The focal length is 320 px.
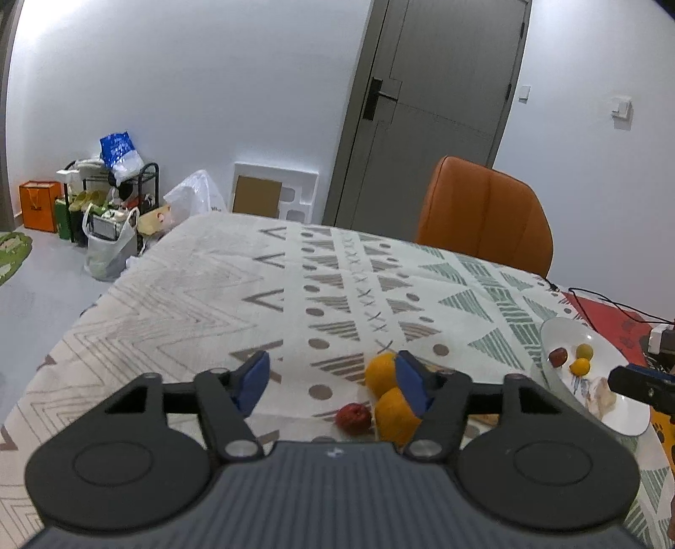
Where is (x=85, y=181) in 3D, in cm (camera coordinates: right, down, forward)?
(-148.7, -60.3, 136.2)

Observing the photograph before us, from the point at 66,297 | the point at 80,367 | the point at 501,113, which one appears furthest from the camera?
the point at 501,113

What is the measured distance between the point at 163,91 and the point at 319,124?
91.5 centimetres

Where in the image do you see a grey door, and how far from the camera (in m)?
(433, 113), 1.467 m

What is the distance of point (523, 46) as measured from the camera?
1189mm

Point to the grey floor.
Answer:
[37,296]

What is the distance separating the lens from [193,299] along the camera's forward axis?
0.971 feet

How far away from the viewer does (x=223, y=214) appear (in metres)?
0.487

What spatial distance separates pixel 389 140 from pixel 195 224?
1387mm

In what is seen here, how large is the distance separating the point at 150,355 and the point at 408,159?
5.451 ft

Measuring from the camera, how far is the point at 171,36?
44.85 inches

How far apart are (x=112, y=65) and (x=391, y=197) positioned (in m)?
1.909

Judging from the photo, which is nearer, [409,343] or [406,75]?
[409,343]

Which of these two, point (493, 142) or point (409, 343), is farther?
point (493, 142)

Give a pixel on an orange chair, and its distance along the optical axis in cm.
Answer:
[486,216], 80.8 cm

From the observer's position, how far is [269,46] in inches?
49.34

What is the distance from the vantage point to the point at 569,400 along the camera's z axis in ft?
0.771

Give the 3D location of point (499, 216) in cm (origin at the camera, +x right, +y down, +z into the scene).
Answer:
(47.5, -19.0, 80.5)

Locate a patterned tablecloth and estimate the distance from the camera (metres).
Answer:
(211, 286), 0.320 metres

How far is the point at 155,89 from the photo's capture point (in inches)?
51.09

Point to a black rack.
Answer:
(142,186)

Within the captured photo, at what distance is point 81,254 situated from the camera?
1.469m
